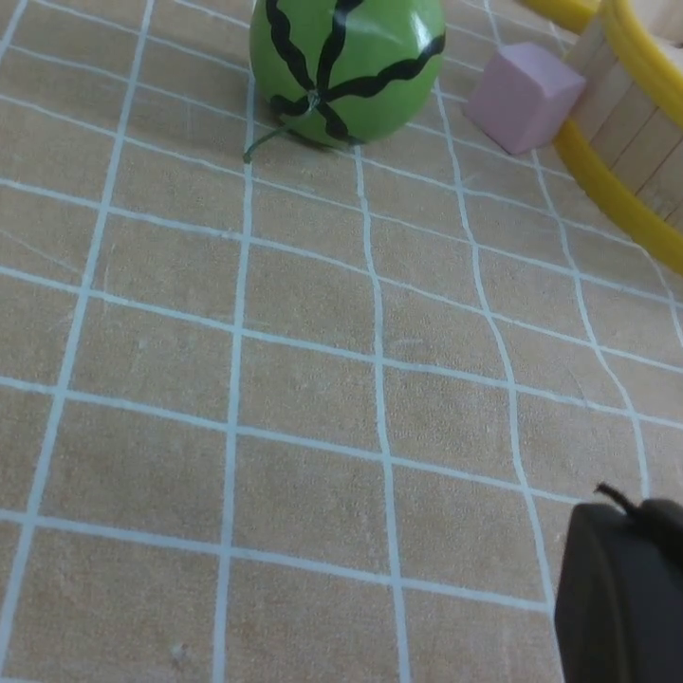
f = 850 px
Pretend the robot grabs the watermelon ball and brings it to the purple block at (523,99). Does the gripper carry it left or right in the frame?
right
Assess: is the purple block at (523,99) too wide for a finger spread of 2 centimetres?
yes
